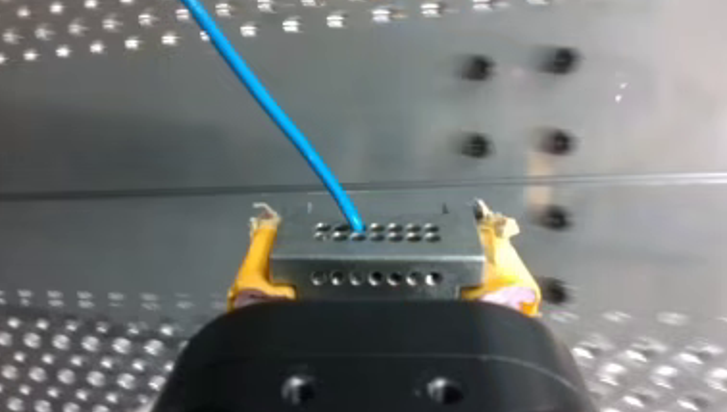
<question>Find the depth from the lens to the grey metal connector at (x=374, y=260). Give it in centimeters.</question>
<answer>Approx. 11.1 centimeters.</answer>
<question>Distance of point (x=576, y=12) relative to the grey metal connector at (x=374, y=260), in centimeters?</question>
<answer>Approx. 15.7 centimeters.</answer>
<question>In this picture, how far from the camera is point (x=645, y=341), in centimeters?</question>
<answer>Approx. 22.8 centimeters.</answer>
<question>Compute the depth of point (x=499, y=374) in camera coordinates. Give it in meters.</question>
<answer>Approx. 0.074 meters.</answer>
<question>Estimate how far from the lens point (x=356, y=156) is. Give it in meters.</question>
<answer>Approx. 0.253 meters.</answer>
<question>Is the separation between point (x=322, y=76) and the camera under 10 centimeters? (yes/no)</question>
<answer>No.</answer>
